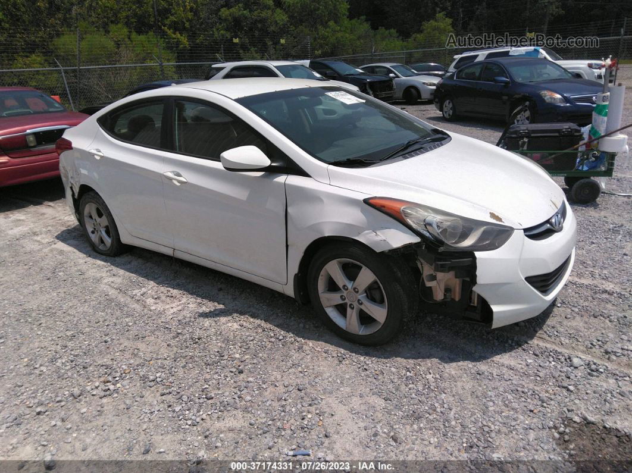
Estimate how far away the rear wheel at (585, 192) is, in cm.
577.7
